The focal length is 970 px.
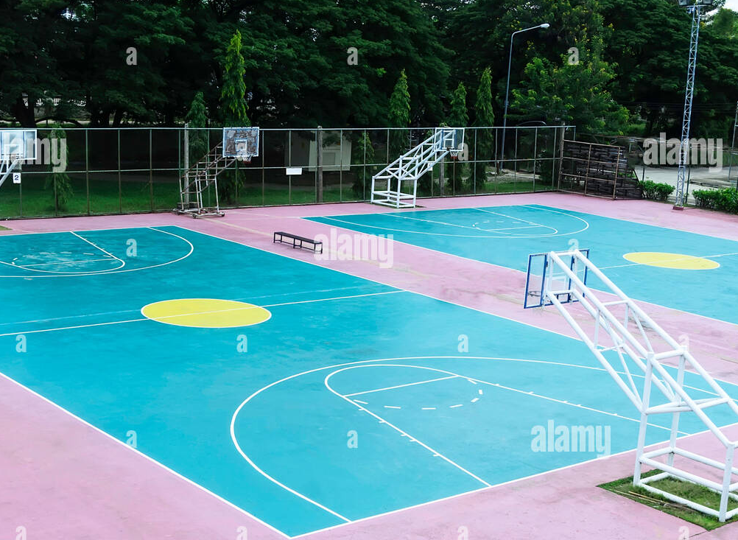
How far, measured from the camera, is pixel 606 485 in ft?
44.8

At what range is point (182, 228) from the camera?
35763 mm

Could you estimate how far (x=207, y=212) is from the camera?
38936 mm

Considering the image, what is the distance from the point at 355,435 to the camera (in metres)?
15.1

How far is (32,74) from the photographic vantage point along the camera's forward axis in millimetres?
44854

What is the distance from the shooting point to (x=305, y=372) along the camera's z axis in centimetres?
1836

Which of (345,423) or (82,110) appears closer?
(345,423)

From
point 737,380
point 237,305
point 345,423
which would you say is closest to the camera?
point 345,423

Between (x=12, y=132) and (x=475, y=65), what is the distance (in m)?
42.6

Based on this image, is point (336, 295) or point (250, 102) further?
point (250, 102)

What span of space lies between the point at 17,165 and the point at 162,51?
17.2 metres

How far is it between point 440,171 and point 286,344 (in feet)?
93.5

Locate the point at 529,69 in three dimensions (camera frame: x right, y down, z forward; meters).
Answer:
(9.74, -12.12, 59.15)

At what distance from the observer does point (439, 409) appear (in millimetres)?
16553

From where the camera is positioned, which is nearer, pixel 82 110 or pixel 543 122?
pixel 82 110

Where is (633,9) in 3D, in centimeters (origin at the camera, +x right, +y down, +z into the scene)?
(1955, -1919, 7234)

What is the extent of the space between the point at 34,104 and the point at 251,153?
15.0 m

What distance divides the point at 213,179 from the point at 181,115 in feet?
48.7

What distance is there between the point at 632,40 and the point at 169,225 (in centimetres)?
4607

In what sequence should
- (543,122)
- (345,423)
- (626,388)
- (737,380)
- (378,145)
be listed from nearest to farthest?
(626,388)
(345,423)
(737,380)
(378,145)
(543,122)

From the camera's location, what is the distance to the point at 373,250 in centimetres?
3221

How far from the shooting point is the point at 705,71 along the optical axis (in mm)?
72174

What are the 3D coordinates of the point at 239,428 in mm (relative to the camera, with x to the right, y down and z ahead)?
(-2056, 2504, 15304)
